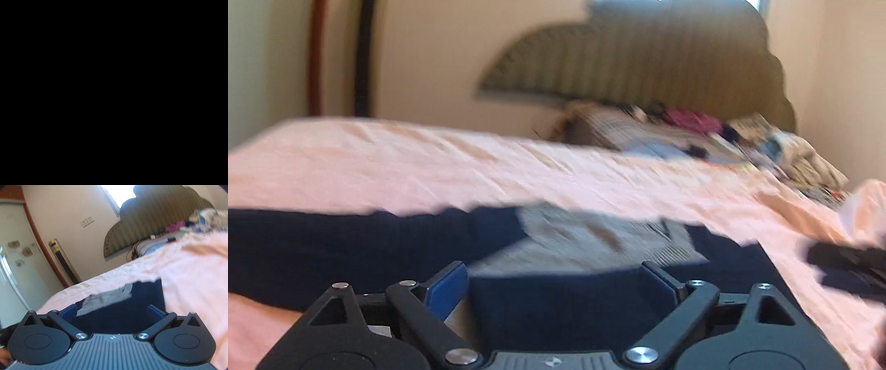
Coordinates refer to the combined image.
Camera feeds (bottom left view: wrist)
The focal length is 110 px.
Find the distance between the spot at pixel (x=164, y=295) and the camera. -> about 23.3 cm
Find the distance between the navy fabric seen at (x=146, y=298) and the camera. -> about 24.7 cm
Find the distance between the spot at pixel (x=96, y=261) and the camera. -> about 134.9 cm
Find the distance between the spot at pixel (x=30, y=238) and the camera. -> about 108.3 cm
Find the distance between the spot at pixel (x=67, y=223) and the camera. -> about 117.3 cm
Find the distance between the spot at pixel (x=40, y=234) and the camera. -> about 122.4 cm
